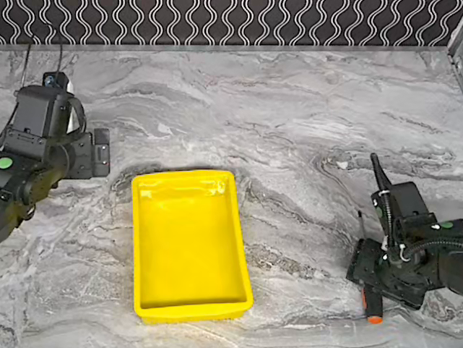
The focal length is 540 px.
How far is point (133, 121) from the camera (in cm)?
110.8
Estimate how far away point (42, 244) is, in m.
0.936
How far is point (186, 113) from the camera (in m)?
1.114
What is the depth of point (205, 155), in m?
1.051
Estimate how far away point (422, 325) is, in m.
0.850
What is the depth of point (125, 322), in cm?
85.5
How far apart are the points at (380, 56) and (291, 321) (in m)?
0.649
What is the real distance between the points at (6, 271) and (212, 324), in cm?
35.3
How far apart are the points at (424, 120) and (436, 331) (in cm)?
43.0
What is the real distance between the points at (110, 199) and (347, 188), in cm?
44.2
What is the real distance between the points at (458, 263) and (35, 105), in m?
0.503
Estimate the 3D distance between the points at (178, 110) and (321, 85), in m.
0.321
